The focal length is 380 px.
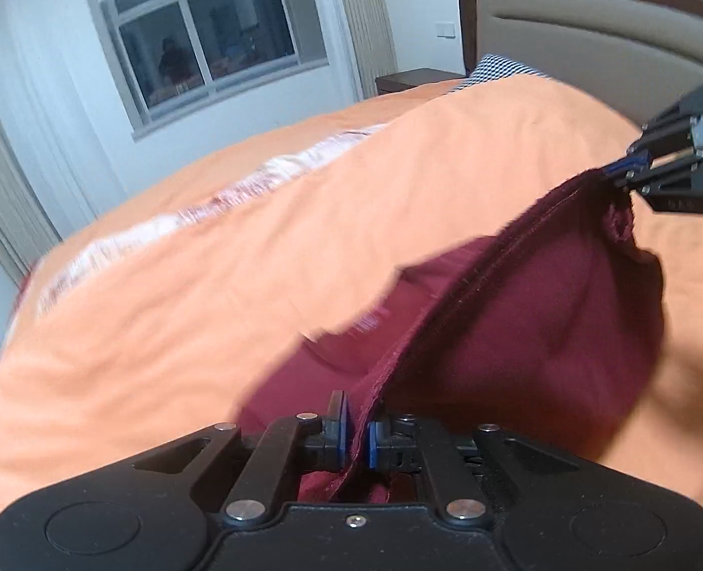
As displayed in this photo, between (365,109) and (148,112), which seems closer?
(365,109)

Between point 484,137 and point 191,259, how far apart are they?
22.50 inches

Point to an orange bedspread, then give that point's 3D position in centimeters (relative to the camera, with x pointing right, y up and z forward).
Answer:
[202, 276], at (-23.0, 1.6, 55.4)

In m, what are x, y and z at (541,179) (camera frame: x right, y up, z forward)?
(0.302, 0.176, 0.538)

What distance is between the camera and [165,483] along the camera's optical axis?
0.062 metres

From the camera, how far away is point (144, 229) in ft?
2.237

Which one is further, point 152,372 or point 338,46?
point 338,46

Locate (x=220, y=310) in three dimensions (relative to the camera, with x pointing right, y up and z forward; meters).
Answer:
(-0.180, -0.032, 0.500)

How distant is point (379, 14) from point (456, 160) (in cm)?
217.8

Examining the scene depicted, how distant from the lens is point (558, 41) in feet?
3.417

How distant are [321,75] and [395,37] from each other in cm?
58.2

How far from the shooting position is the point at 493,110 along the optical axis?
70.7 cm

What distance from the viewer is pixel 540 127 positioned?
618mm

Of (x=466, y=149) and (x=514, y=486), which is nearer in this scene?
(x=514, y=486)

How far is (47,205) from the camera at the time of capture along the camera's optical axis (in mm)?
1836

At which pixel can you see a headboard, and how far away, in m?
(579, 30), 0.928 m

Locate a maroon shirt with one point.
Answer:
(543, 327)

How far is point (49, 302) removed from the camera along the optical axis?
568 mm

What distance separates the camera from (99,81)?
1.710 metres

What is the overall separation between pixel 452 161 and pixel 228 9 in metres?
2.886
